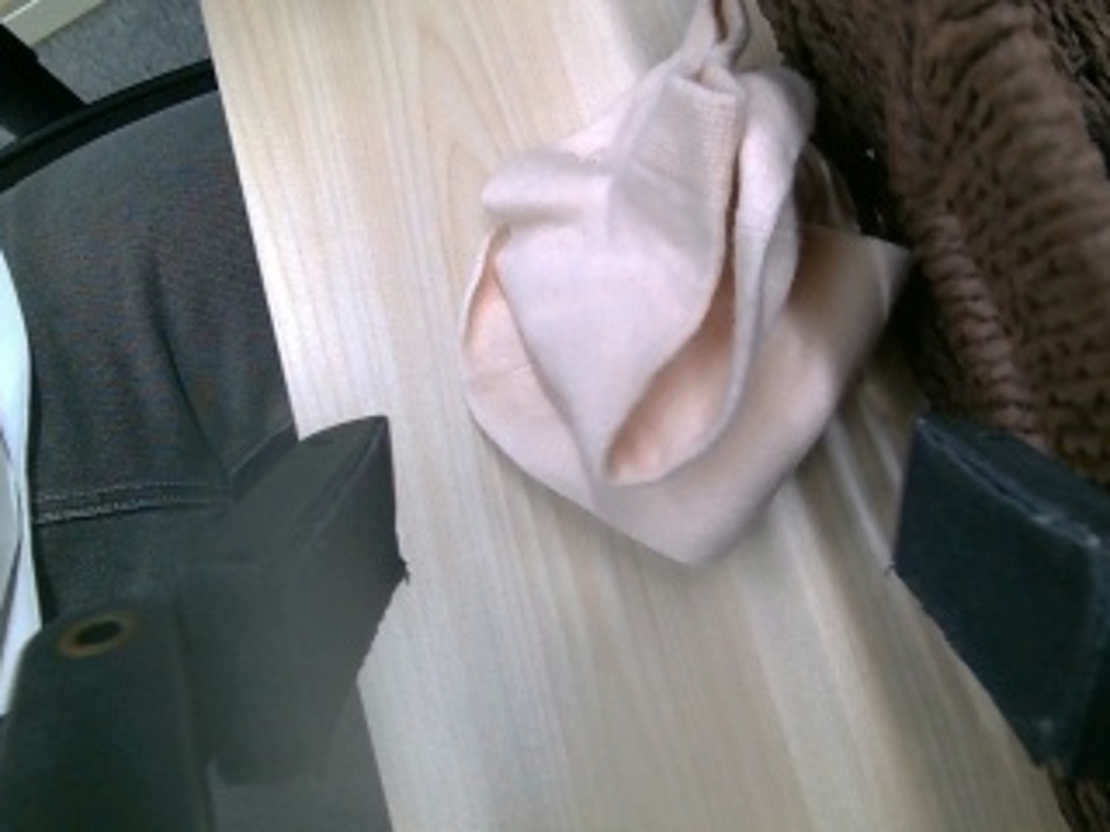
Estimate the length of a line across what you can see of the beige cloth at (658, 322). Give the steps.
True size ≈ 10.4 cm
Endpoints: (505, 449), (832, 180)
Apparent size = √((832 - 505)² + (449 - 180)²) = 423 px
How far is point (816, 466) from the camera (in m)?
0.187
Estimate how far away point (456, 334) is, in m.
0.214
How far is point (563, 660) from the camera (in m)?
0.197
